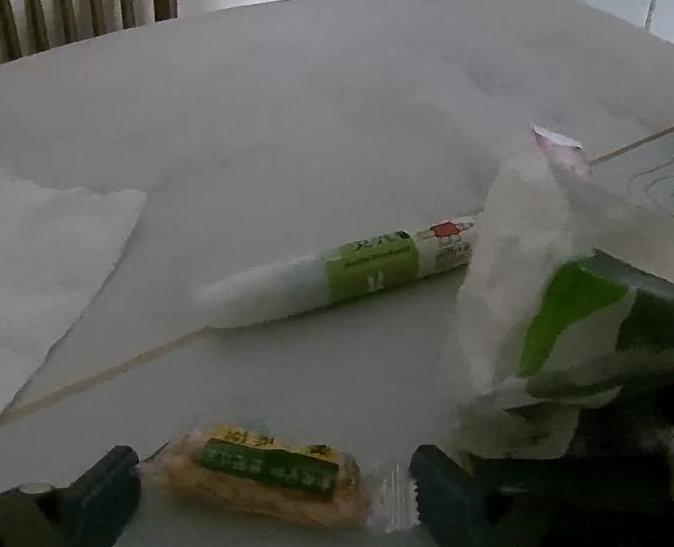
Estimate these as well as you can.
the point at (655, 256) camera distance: 152 mm.
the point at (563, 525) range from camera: 87 mm.
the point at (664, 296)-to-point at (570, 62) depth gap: 302 mm.
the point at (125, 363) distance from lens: 182 mm.
